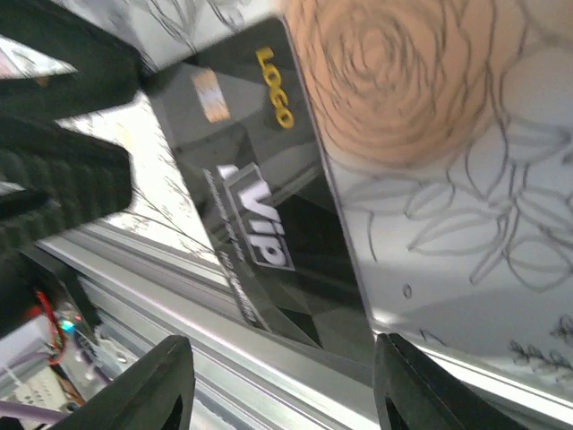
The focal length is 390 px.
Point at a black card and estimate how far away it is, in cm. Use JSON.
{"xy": [230, 105], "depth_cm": 8.8}
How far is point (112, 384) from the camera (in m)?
0.068
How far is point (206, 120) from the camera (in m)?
0.096
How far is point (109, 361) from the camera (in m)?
0.305
